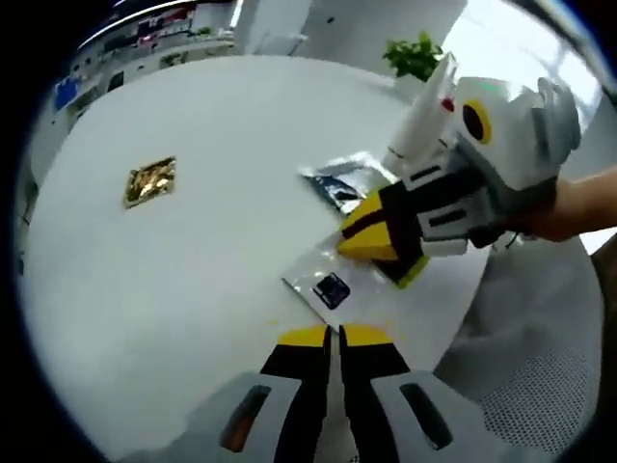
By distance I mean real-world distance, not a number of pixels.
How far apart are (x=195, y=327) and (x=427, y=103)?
0.297 m

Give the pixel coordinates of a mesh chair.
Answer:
(521, 386)

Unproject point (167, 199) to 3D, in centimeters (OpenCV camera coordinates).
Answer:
(-15.3, -3.6, 14.6)

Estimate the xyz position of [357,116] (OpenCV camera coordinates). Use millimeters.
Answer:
(59, -249, 365)

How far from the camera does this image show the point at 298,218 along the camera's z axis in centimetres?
17.8

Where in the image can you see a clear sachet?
[328, 285]

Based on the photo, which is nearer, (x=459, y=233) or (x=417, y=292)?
(x=459, y=233)

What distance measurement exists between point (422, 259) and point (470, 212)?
0.095m

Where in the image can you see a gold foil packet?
(150, 181)

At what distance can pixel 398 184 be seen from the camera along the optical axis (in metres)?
0.154

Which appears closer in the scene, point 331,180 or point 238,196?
point 238,196

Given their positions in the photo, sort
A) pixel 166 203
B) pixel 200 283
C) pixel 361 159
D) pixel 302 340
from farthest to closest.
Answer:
pixel 361 159 > pixel 166 203 > pixel 200 283 > pixel 302 340

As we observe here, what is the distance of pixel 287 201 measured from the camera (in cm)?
18.5

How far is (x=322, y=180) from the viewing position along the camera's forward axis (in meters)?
0.210

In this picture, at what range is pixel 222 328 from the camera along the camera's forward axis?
0.367 ft

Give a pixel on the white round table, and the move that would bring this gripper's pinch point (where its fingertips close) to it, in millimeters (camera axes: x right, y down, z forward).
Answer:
(192, 260), offset (-100, -33, 4)

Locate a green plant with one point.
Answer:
(415, 55)

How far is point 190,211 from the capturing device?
148 mm

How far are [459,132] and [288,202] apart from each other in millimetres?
154

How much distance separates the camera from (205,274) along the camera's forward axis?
0.127 metres

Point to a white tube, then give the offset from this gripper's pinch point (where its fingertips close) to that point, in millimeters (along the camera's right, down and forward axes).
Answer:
(422, 113), offset (110, -192, 60)

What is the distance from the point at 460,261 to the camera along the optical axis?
21.3cm

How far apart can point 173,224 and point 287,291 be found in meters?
0.115
